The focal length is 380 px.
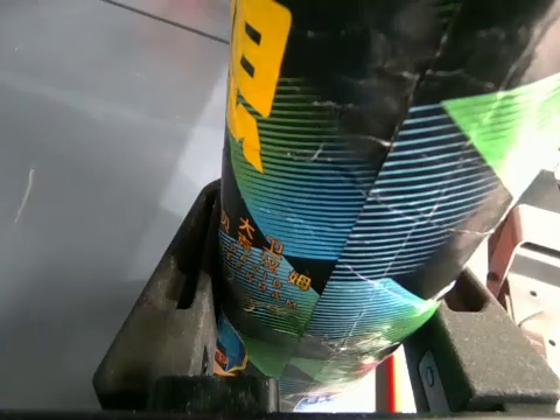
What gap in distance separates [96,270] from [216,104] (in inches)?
5.19

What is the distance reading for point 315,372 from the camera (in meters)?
0.090

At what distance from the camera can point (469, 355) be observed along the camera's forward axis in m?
0.074

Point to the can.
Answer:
(366, 200)

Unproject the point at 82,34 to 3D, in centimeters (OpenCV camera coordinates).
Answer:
(-12.9, -11.5, 24.6)

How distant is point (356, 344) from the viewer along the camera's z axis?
81mm

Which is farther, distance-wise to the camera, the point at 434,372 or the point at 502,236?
the point at 502,236

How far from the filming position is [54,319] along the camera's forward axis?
0.448ft

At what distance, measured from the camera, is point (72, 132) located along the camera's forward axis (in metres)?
0.191

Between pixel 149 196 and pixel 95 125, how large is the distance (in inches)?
2.13

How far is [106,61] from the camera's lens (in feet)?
0.771

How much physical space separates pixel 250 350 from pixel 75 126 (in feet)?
0.532

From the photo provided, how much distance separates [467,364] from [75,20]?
0.296m

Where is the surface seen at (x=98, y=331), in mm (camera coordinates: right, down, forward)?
(-67, 45, 139)

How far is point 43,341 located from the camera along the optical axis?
0.131m

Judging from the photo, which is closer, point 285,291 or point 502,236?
point 285,291

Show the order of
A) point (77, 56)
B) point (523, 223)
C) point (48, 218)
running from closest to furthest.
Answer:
point (48, 218) → point (77, 56) → point (523, 223)

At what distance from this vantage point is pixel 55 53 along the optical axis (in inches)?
8.94
